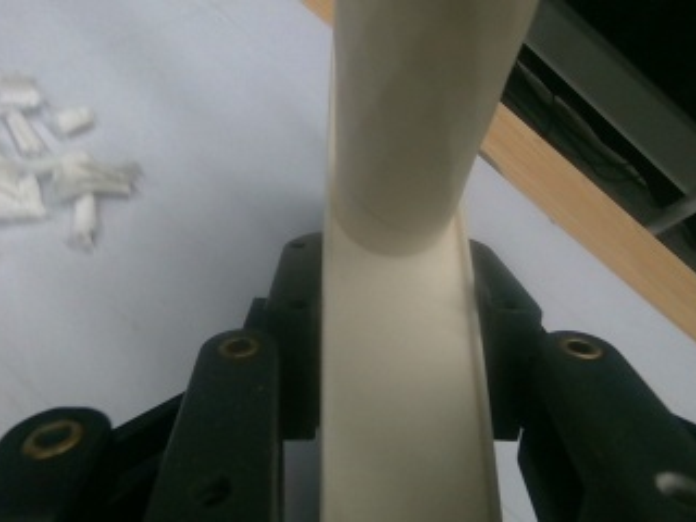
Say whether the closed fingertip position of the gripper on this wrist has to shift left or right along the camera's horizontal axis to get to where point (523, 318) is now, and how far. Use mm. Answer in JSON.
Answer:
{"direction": "right", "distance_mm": 21}

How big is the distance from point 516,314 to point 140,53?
0.187 meters

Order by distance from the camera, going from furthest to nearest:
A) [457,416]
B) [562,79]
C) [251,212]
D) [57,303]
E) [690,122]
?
[562,79] > [690,122] > [251,212] > [57,303] > [457,416]

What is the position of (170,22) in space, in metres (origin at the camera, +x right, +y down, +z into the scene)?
(-0.079, -0.106, 0.209)

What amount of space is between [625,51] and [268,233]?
140.7 cm

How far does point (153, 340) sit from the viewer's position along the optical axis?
0.472ft

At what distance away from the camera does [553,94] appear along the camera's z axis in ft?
4.735

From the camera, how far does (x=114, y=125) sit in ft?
0.567

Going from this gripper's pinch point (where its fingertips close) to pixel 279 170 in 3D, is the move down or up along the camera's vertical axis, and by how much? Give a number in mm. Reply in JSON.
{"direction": "up", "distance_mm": 44}

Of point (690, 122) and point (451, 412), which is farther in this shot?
point (690, 122)

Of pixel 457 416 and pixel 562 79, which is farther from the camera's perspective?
pixel 562 79

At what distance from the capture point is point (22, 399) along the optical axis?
0.404 feet

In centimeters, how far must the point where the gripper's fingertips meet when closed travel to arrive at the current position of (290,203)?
8.9

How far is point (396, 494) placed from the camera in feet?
0.221

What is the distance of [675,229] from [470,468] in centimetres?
171.7

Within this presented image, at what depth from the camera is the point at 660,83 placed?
1235mm

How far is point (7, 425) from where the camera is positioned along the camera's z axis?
0.119 meters

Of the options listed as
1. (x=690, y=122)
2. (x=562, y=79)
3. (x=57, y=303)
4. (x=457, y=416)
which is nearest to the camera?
(x=457, y=416)

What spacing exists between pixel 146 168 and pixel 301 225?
2.37 inches

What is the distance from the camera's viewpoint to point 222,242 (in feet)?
0.556

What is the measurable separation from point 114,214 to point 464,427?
13.4cm

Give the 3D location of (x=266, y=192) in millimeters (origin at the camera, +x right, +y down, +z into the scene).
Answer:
(-32, -27, 188)

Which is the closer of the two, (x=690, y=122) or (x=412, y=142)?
(x=412, y=142)

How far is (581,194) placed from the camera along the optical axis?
305 millimetres

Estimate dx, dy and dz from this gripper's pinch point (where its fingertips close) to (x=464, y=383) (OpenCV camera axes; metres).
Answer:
(0.011, 0.014, -0.035)

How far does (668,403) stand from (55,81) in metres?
0.302

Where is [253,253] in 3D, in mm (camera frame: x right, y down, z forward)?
(-35, -3, 173)
